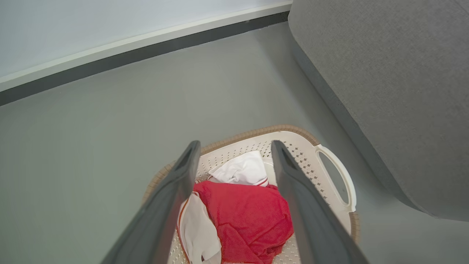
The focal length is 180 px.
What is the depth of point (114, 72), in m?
0.453
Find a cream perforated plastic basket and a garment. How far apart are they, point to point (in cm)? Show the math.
Cream perforated plastic basket: at (220, 151), depth ≈ 30.8 cm
Garment: at (243, 169), depth ≈ 36.5 cm
Offset in the image plane ≈ 5.9 cm
Depth offset = 36.5 - 30.8 = 5.7 cm
Total distance = √(offset in the image plane² + depth offset²) = √(5.9² + 5.7²) = 8.2 cm
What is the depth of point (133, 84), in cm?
45.2
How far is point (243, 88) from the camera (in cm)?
49.9
